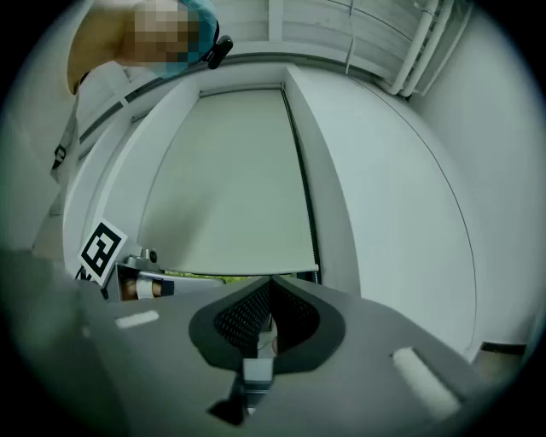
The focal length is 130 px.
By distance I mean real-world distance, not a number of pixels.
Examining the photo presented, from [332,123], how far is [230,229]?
52.0 centimetres

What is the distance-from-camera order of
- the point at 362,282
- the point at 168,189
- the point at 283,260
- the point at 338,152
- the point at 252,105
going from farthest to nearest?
the point at 252,105, the point at 168,189, the point at 283,260, the point at 338,152, the point at 362,282

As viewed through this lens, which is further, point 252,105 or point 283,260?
point 252,105

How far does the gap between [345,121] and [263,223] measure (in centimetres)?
48.6

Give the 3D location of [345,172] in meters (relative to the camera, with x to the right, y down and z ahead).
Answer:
(0.180, -0.108, 0.294)

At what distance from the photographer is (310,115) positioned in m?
0.42

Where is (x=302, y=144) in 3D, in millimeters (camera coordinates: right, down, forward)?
(138, -340, 566)

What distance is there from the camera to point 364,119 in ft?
1.30

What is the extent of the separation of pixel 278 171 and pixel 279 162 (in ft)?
0.17

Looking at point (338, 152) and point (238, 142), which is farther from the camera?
point (238, 142)

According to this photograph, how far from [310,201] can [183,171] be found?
1.997 ft

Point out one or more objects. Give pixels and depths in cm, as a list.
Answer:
- blind (231,180): 52.0 cm

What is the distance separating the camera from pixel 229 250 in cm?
43.0

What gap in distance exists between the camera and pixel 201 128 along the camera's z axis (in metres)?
0.65

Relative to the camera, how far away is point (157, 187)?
20.36 inches

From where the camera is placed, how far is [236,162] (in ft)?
1.81

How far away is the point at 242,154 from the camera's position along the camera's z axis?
0.57m

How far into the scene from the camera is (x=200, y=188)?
509 millimetres
